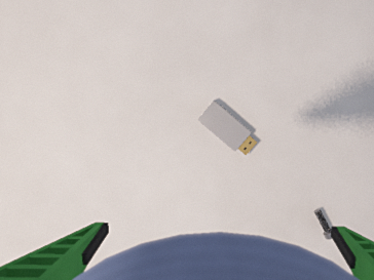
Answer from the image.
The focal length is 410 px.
* **the bolt at (323, 223)/the plug at (227, 128) closer to jaws:** the plug
